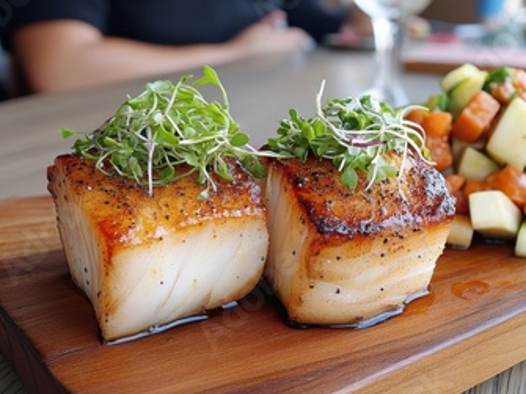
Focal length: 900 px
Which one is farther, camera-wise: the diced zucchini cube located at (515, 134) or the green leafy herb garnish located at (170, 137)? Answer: The diced zucchini cube
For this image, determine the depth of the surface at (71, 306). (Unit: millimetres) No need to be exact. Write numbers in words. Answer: Three hundred four millimetres
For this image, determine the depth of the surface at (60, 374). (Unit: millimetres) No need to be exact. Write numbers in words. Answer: Two hundred sixty-nine millimetres
